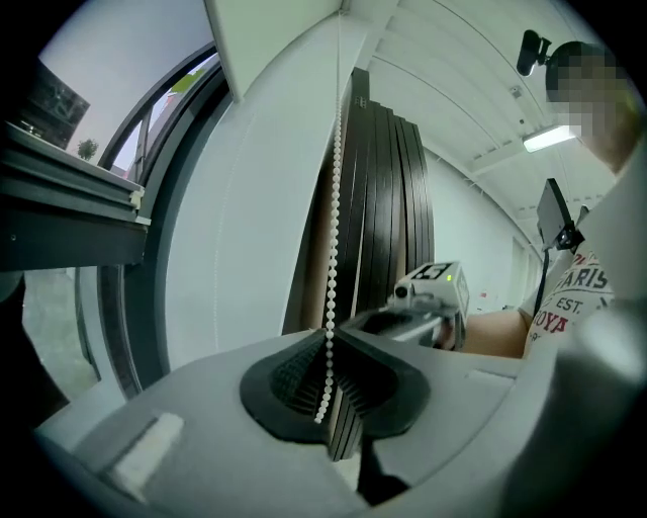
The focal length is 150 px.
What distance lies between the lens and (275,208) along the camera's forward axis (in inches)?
9.89

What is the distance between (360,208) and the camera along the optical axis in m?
0.327

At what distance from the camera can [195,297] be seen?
0.752 feet

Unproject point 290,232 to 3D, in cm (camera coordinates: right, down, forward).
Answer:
(-5.9, -4.3, 25.5)

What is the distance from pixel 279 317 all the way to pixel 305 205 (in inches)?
7.93

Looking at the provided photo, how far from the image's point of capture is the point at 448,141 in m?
1.322

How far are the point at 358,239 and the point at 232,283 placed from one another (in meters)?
0.264

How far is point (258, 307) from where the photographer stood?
0.247m

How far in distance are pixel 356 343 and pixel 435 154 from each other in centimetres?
241.6

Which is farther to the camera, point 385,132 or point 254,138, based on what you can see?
point 385,132

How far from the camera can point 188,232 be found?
0.743 feet

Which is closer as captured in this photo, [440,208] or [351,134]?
[351,134]

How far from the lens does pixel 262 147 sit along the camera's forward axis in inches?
9.63

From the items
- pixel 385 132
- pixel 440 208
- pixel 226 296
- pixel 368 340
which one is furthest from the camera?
pixel 440 208

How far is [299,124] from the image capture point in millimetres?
254

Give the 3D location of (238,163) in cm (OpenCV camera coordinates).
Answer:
(-16.5, -17.7, 23.9)

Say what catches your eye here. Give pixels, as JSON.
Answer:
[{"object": "white bead chain", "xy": [335, 203]}]

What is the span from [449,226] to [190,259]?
2287mm
